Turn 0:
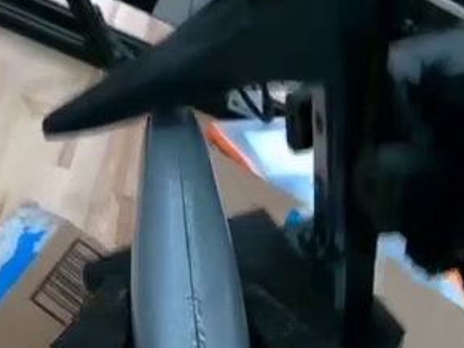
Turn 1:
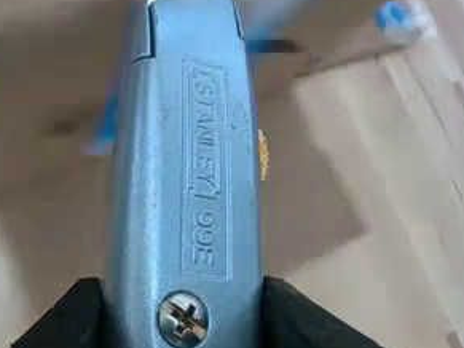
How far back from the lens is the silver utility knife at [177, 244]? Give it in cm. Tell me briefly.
Approximately 8.9 centimetres.
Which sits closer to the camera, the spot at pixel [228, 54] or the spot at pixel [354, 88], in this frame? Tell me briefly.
The spot at pixel [228, 54].
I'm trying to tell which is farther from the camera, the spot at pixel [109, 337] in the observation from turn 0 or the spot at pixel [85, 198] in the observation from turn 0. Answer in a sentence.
The spot at pixel [85, 198] in the observation from turn 0 is further away.
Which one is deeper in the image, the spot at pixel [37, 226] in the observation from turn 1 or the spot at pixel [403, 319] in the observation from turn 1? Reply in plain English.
Looks like the spot at pixel [403, 319] in the observation from turn 1.
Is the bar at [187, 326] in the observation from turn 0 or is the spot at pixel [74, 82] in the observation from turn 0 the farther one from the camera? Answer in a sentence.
The spot at pixel [74, 82] in the observation from turn 0 is more distant.
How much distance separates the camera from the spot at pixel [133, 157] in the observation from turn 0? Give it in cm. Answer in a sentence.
I'd estimate 54.4 centimetres.
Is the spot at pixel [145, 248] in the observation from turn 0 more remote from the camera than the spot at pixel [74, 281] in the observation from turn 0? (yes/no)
No
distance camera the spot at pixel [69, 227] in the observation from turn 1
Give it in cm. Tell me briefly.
Somewhere near 26.7 centimetres.
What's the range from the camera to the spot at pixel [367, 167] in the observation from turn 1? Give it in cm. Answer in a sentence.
I'd estimate 35.3 centimetres.
